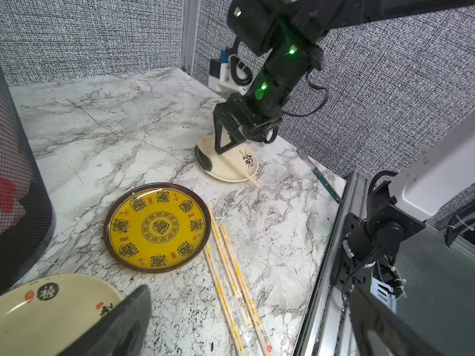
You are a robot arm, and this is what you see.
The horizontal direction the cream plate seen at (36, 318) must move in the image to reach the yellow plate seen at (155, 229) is right.
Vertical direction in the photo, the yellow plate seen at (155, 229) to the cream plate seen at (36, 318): down.
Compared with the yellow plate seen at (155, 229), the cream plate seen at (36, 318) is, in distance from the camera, closer.
